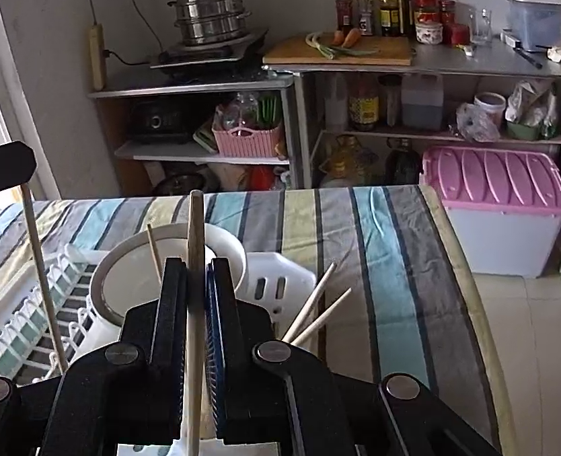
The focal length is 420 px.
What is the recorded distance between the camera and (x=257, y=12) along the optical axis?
1.460 meters

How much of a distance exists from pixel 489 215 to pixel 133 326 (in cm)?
130.2

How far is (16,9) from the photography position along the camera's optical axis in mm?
927

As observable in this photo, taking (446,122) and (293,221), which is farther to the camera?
(446,122)

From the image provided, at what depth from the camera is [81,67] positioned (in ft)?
4.054

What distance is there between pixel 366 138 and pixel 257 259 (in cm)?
121.8

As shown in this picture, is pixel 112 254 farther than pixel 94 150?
No

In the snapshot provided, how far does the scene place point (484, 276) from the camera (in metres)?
1.357

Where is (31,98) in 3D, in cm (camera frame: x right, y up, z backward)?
(-76.1, 39.1, -106.8)

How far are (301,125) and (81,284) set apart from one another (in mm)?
913

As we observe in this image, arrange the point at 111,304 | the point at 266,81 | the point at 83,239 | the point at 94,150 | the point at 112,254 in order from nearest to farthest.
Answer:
1. the point at 111,304
2. the point at 112,254
3. the point at 83,239
4. the point at 266,81
5. the point at 94,150

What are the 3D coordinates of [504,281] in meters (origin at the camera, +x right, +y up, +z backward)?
(0.813, -0.214, -1.327)

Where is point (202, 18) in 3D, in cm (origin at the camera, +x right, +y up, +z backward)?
(-23.9, 68.6, -122.0)

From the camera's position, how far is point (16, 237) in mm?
579

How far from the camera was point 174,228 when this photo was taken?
1.435ft

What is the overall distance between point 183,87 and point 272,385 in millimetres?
1246

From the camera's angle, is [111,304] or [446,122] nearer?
[111,304]

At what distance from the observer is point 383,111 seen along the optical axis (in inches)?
58.05

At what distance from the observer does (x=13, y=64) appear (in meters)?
0.979

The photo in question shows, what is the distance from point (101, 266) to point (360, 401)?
37.6 centimetres

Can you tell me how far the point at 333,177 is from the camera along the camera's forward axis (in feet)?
4.975

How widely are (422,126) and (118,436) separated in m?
1.535

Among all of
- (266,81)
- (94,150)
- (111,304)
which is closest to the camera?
(111,304)
